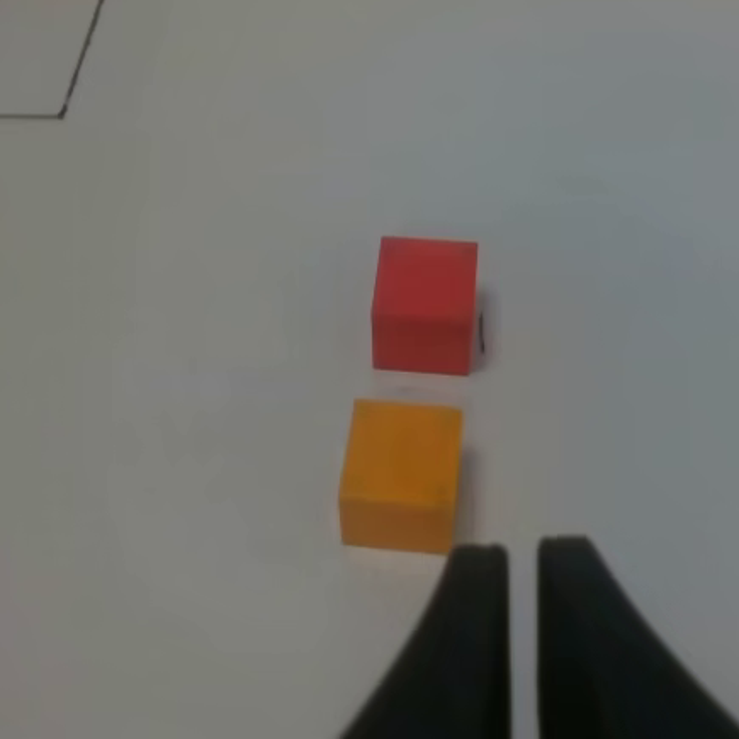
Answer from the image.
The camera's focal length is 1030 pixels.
I need to move sideways to line up with the plain red cube @ (425, 293), and the move is 0.015 m to the left.
The horizontal offset in the image from the tool tip to the orange block @ (401, 466) is 0.023 m to the left.
Only counting the approach direction, the orange block @ (401, 466) is forward of the fingertip plane by 0.217 m.
